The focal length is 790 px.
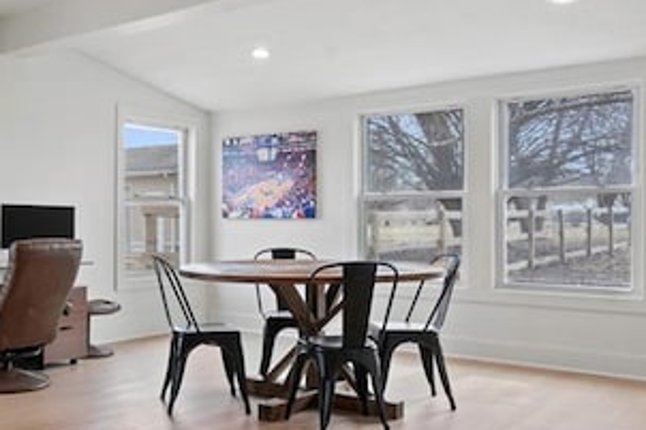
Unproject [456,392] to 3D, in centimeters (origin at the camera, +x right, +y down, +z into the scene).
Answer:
(79, 109, 505)

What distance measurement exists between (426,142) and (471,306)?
1386mm

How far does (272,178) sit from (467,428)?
3.71 meters

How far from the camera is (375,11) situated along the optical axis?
5.21 m

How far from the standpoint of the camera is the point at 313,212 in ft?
23.5

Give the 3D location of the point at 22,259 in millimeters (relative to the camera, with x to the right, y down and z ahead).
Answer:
(-1804, 272, 4522)

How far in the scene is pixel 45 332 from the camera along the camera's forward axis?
484 cm

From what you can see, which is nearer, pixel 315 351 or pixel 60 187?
pixel 315 351

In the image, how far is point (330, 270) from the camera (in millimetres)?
4322

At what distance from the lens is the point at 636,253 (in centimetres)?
586

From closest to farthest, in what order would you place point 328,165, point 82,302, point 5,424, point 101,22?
point 5,424, point 101,22, point 82,302, point 328,165

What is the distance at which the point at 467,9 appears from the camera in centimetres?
509

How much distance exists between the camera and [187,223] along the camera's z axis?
7503 mm

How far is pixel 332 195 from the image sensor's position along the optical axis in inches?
279

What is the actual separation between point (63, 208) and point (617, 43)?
409 centimetres

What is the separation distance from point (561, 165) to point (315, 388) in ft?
8.80

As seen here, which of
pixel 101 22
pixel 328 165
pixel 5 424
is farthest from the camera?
pixel 328 165

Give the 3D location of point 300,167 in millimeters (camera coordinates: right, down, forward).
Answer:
(-221, -429, 7238)

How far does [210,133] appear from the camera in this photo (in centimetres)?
774

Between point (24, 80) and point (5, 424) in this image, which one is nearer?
point (5, 424)

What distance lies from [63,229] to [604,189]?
399 cm

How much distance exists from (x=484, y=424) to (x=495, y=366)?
1.76 m

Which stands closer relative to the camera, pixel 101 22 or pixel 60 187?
pixel 101 22
